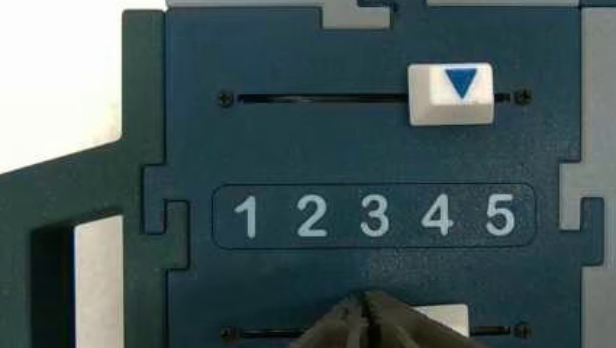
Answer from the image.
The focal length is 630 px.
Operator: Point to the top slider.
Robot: x=451, y=94
